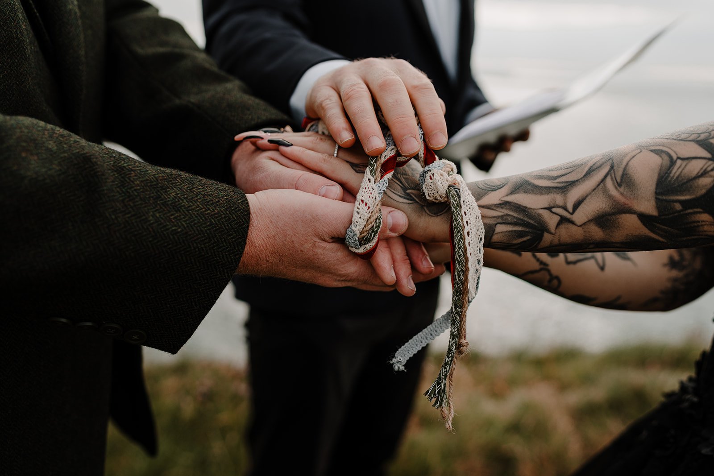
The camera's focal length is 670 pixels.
> For my depth test, please say which of the braided cord at 460,247 and the open book is the farther object.
the open book
> Is point 671,193 in excess of 1000 millimetres from the lens?
no
> distance from camera to point 85,219, in mm?
458 millimetres
